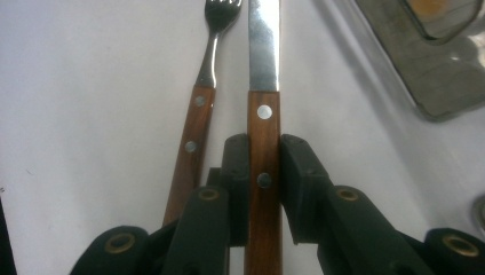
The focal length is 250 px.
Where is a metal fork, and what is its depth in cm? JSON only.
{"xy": [199, 111], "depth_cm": 14.3}
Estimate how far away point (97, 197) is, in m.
0.143
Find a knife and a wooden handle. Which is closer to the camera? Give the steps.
Knife: at (263, 248), depth ≈ 8.4 cm
Wooden handle: at (185, 180), depth ≈ 13.5 cm
Depths: 8.4 < 13.5
Answer: knife
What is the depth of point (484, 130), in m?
0.141
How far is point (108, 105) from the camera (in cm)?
15.5
